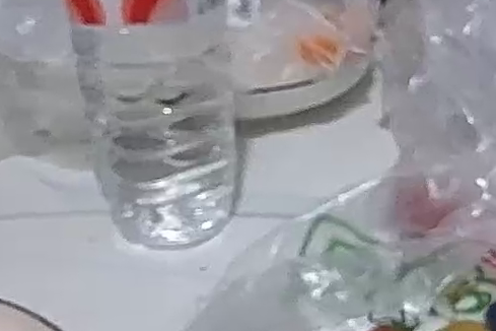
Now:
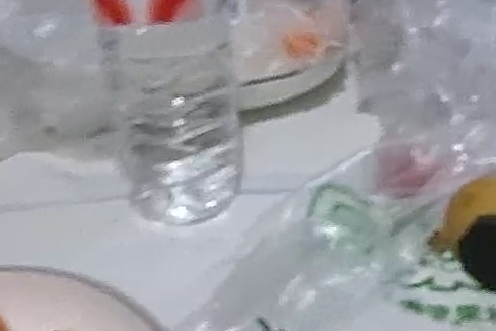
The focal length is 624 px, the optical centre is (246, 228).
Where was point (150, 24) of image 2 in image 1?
[127, 24]
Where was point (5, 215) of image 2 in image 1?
out of view
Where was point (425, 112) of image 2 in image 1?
[448, 135]
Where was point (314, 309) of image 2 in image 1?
out of view
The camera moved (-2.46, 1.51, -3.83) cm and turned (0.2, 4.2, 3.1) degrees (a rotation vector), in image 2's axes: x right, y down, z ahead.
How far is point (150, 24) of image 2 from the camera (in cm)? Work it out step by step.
In image 1: (127, 24)
Lens distortion: too large to triangulate
Depth ≈ 26.2 cm
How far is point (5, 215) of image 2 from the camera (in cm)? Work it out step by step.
In image 1: out of view, so can't triangulate
Depth ≈ 34.4 cm
